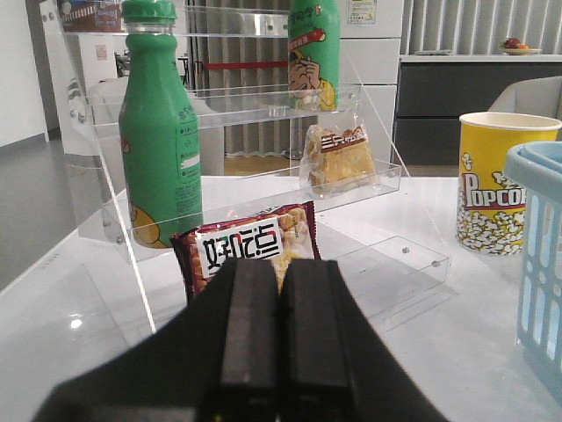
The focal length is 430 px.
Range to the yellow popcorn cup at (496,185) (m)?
About 0.549m from the camera.
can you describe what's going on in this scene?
a dark gripper is reaching in from the bottom towards a clear tiered stand on a pale table. the stand has green bottles and snack packets on it, with a popcorn tub and part of a light blue container off to the right. behind it there are white cabinets and a dark counter.
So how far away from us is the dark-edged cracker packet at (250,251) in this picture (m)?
Close to 0.375m.
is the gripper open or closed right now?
looks closed, or very nearly
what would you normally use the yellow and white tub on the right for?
it's for holding popcorn while you snack on it.
